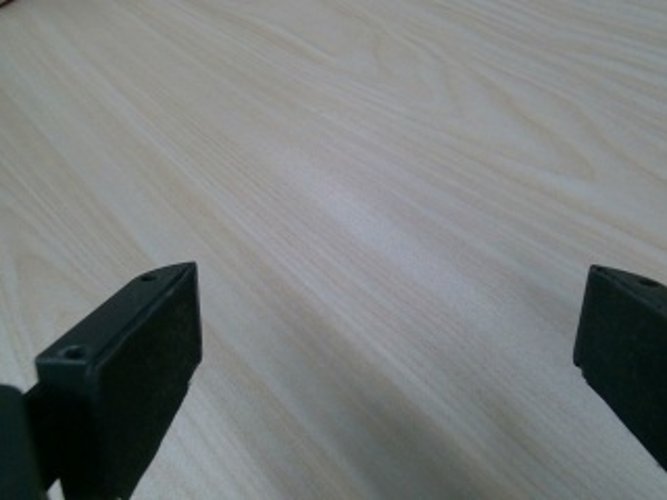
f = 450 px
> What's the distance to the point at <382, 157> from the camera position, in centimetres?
17.9 cm from the camera.
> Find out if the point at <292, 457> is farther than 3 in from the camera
yes
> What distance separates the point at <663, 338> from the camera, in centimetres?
About 7.0 cm.
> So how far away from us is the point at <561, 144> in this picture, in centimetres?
It's about 16.8 cm away.
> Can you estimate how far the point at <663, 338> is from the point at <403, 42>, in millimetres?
About 180 mm apart.
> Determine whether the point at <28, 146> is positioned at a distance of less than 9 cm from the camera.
no
